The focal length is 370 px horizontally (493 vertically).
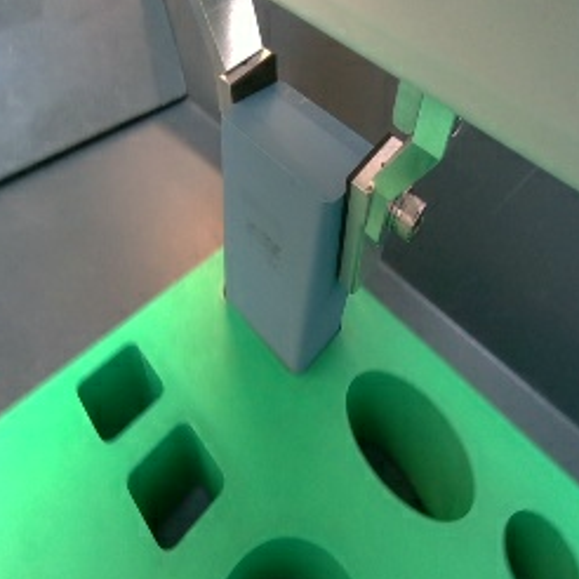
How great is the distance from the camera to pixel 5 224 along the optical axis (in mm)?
254

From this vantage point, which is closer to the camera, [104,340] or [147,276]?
[104,340]

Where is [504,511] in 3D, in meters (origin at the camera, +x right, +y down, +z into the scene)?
(0.079, 0.061, 0.134)

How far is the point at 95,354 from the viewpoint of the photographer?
151 mm

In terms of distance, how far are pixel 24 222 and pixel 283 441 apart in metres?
0.236

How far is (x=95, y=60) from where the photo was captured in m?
0.317

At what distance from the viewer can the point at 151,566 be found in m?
0.113

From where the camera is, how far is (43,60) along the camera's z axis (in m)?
0.295

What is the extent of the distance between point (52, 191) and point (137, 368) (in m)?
0.180

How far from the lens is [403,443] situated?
0.181m

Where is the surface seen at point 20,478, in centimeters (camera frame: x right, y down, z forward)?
(-9.2, 4.9, 12.2)

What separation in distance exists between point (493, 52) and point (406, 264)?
20.5 cm

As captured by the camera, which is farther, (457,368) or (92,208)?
(92,208)

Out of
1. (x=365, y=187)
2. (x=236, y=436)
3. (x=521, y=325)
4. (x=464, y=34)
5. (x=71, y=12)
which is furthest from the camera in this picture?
(x=71, y=12)

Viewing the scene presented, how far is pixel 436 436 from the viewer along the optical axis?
160 mm

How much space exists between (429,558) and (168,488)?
0.338 feet

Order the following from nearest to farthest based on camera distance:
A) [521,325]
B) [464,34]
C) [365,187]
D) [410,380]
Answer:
[464,34]
[365,187]
[410,380]
[521,325]

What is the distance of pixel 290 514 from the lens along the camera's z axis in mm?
126

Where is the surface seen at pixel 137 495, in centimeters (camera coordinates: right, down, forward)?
(-5.7, 5.8, 13.6)

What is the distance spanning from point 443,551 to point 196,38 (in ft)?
1.153

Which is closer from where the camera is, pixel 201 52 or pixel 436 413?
pixel 436 413

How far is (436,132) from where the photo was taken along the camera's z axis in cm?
9.4

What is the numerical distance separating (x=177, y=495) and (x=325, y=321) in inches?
3.52
